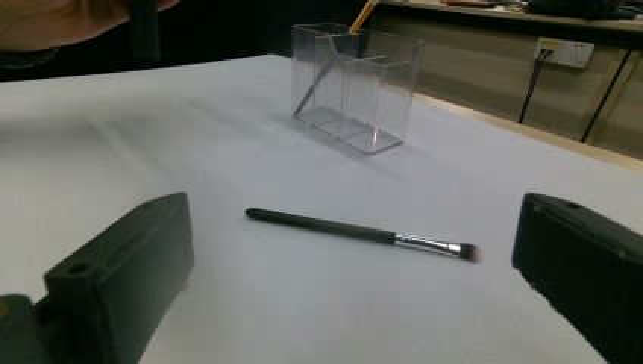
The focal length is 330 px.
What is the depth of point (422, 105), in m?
0.45
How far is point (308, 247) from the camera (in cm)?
20.6
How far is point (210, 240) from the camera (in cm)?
20.8
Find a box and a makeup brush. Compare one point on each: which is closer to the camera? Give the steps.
Box: at (355, 69), depth: about 29.4 cm
Makeup brush: at (461, 251), depth: about 20.3 cm
Compare the depths: 20.3 < 29.4
Closer: makeup brush
